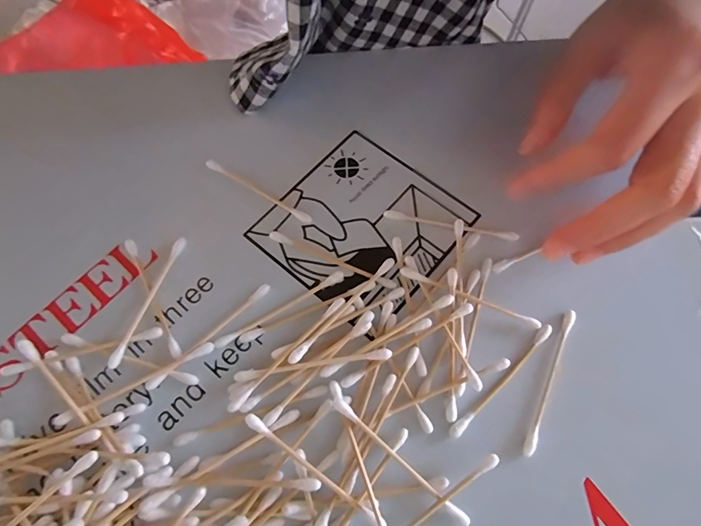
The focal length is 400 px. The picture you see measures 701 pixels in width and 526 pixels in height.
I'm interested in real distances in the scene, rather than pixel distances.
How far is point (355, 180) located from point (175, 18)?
49.5 cm

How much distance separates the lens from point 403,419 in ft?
0.610

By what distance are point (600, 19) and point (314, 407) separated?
22.6cm

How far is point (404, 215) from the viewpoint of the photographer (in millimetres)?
222

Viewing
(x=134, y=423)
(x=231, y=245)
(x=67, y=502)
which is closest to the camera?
(x=67, y=502)

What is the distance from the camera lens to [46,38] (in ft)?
1.811

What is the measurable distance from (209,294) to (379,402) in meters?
0.100

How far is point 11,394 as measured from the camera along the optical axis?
189 mm

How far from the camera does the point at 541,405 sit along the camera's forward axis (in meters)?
0.187

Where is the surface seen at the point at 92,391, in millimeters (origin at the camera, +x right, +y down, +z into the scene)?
(-123, 61, 190)

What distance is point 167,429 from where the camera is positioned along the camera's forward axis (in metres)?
0.184

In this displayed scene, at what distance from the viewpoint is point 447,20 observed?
0.250m

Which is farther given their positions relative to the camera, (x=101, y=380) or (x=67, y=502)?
(x=101, y=380)

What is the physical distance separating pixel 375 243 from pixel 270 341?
0.075m

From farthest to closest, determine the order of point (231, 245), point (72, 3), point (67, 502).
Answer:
1. point (72, 3)
2. point (231, 245)
3. point (67, 502)

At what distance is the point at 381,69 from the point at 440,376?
0.199 m

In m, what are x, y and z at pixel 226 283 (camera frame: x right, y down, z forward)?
(-0.065, 0.011, 0.209)

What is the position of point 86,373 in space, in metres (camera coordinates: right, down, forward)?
(-0.127, 0.053, 0.191)

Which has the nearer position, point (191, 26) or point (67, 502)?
point (67, 502)

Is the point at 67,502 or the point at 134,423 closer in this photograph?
the point at 67,502

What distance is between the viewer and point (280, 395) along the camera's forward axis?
0.613 feet

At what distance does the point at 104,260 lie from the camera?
21.3 cm

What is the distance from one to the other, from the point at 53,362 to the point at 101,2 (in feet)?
1.898
